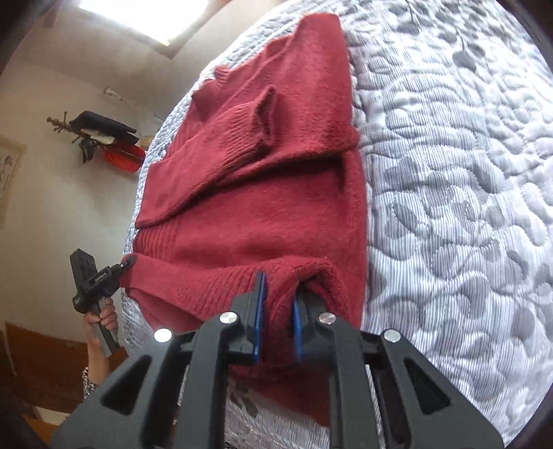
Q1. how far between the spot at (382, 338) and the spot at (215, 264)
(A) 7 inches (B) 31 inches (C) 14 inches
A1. (A) 7 inches

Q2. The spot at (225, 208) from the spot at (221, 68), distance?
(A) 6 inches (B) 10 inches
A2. (B) 10 inches

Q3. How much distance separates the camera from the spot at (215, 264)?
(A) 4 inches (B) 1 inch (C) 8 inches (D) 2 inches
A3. (C) 8 inches

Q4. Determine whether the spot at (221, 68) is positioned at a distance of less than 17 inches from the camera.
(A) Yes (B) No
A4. (A) Yes

